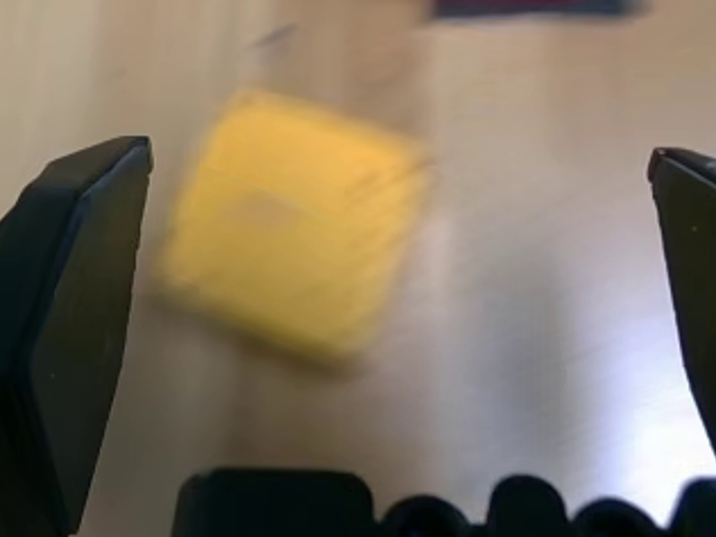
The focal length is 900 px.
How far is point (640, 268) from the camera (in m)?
0.18
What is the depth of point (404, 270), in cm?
18.4
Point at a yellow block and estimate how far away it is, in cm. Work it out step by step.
Location: (295, 214)
Opposite edges: (252, 332), (334, 114)
Span in pixels = √((334 - 252)² + (332 - 114)²) = 233 px
Real span ≈ 4.0 cm
Distance = focal length × real span / span in pixels = 900 × 4.0 / 233 = 15.5 cm
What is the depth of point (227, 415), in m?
0.18
